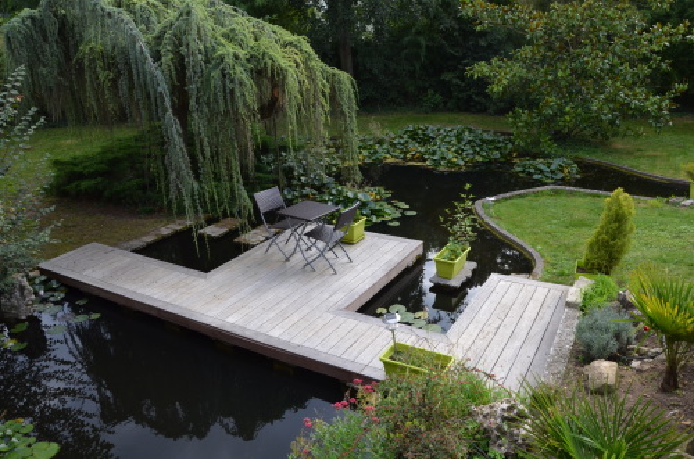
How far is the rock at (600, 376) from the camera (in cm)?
363.9
